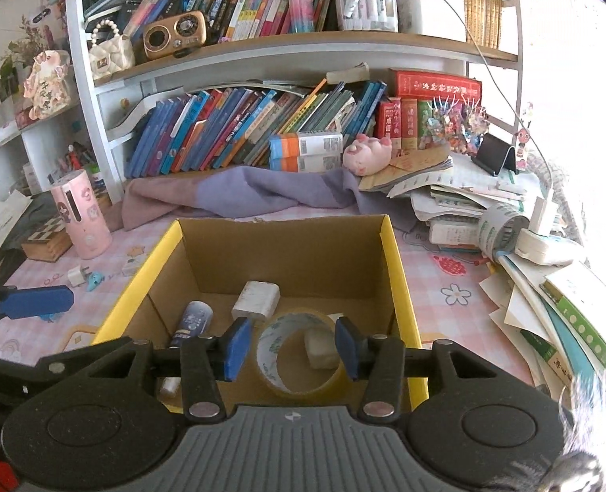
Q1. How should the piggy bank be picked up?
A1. Grip it gently around its body, as it may be fragile.

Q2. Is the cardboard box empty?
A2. No, there are several items inside it.

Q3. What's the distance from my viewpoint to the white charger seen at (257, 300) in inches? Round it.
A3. Roughly 13 inches.

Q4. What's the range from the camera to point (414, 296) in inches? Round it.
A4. Roughly 14 inches.

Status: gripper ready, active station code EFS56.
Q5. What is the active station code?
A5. EFS56

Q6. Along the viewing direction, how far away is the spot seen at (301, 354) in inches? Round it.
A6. Roughly 12 inches.

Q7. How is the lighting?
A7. Bright, washed out at right

